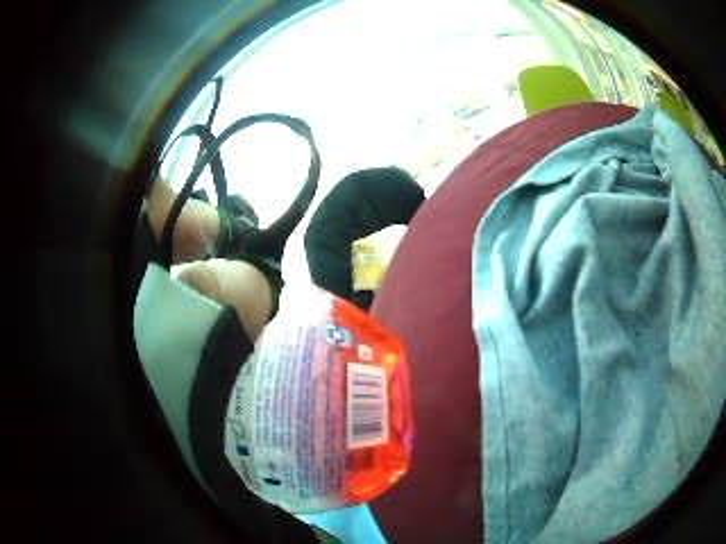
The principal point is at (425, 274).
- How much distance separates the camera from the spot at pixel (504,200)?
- 14.8 centimetres
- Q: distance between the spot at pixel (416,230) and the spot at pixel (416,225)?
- 1.3 centimetres
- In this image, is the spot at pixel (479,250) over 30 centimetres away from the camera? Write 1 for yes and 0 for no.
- 0
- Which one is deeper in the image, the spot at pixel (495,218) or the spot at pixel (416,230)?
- The spot at pixel (416,230)
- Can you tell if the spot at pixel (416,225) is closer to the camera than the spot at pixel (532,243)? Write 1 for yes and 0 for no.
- 0
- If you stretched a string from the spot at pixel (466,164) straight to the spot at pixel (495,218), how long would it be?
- 21.1 centimetres
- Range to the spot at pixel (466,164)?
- 29.4 centimetres
